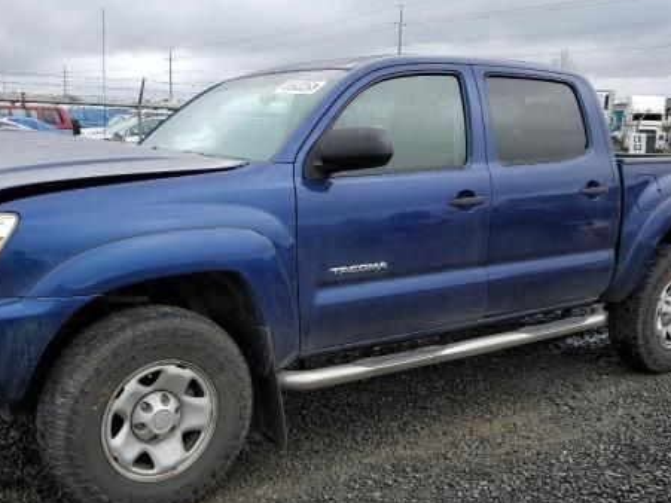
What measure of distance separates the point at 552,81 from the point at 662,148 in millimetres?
28503

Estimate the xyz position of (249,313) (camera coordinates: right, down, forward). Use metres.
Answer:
(-0.35, 0.25, 2.97)

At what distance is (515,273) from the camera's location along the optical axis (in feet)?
12.4

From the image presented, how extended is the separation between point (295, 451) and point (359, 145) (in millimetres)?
1478

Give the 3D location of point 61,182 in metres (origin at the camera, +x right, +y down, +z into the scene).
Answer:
(-0.97, -0.24, 2.57)

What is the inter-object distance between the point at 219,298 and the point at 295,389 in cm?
51

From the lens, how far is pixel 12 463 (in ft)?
10.4

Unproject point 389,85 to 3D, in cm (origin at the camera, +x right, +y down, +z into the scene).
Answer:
(25, -78, 350)

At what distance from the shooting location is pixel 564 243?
3984 millimetres

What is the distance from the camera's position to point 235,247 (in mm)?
2795

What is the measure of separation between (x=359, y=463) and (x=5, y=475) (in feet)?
5.04

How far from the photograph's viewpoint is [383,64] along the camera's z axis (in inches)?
138

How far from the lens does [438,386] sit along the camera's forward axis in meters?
4.35

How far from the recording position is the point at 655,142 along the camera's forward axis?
28828mm

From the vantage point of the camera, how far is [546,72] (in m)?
4.25

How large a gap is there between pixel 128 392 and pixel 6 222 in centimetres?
73

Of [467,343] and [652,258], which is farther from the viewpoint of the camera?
[652,258]

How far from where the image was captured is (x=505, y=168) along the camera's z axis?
3743 millimetres

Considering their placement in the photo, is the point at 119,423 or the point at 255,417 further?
the point at 255,417

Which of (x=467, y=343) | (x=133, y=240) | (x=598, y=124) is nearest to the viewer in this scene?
(x=133, y=240)

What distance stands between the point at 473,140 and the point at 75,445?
2.31 m

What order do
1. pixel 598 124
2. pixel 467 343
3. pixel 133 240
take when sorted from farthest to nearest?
pixel 598 124 > pixel 467 343 > pixel 133 240

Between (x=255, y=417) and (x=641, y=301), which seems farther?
(x=641, y=301)
